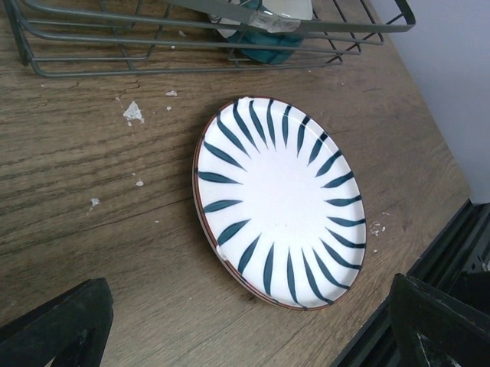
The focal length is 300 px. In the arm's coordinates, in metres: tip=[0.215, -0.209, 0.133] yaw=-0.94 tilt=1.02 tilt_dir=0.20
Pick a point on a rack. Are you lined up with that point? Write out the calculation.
Rack: at (191, 41)
Going straight down, the gripper lands at: (140, 312)
Offset right in the image ≈ 0.011 m
Offset up in the image ≈ 0.247 m
Image right, in the arm's axes = (cos(yaw), sin(yaw)) = (cos(-0.94), sin(-0.94)) = (0.590, -0.808)
Image up, in the arm's axes = (-sin(yaw), cos(yaw)) = (0.808, 0.590)
Move = offset right × image right + offset up × image up = 0.011 × (0.590, -0.808) + 0.247 × (0.808, 0.590) = (0.206, 0.137) m
New position = tip + move = (0.215, -0.209) + (0.206, 0.137) = (0.421, -0.072) m
Length of the move = √(0.206² + 0.137²) = 0.247 m
Lined up (within 0.02 m)? 0.247 ≥ 0.02, so no
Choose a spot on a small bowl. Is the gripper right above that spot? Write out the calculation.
Small bowl: at (268, 55)
Going straight down, the gripper lands at: (140, 312)
Offset right in the image ≈ 0.086 m
Offset up in the image ≈ 0.250 m
Image right, in the arm's axes = (cos(yaw), sin(yaw)) = (cos(-0.94), sin(-0.94)) = (0.590, -0.808)
Image up, in the arm's axes = (-sin(yaw), cos(yaw)) = (0.808, 0.590)
Move = offset right × image right + offset up × image up = 0.086 × (0.590, -0.808) + 0.250 × (0.808, 0.590) = (0.253, 0.078) m
New position = tip + move = (0.215, -0.209) + (0.253, 0.078) = (0.468, -0.131) m
Length of the move = √(0.253² + 0.078²) = 0.265 m
Lined up (within 0.02 m)? 0.265 ≥ 0.02, so no
